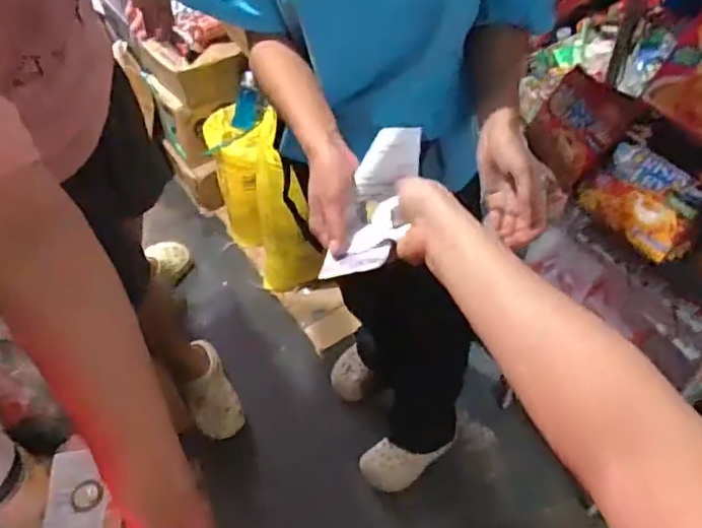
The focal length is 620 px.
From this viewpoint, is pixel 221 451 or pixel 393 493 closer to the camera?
pixel 393 493

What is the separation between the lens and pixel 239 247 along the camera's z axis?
2.138m

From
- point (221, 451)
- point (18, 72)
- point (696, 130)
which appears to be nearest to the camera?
point (696, 130)

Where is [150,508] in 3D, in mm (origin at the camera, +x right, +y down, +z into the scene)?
(-159, 194, 488)

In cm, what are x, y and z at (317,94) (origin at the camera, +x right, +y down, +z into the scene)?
(-3.9, -19.3, 70.4)

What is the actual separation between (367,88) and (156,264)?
3.983 ft

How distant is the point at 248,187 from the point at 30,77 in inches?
45.22

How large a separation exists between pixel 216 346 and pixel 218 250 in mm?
381

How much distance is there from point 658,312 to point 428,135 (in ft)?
1.687

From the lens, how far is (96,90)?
3.123 ft

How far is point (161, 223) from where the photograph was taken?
235.6 centimetres

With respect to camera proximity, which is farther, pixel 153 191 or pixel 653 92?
pixel 153 191

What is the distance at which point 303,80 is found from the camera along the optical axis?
2.309ft

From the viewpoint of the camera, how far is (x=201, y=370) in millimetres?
1658

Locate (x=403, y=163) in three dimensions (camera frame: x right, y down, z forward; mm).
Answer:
(53, -102, 627)

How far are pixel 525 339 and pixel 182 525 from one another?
1.033ft

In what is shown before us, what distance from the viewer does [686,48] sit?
65.0 centimetres

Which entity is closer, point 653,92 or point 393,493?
point 653,92

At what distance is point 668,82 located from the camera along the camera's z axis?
66.1 cm

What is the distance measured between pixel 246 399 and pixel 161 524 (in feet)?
4.192

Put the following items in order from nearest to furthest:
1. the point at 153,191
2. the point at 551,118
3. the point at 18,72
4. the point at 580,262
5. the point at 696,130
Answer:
the point at 696,130 < the point at 18,72 < the point at 551,118 < the point at 580,262 < the point at 153,191

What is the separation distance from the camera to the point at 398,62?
759 mm

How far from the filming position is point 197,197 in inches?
86.33
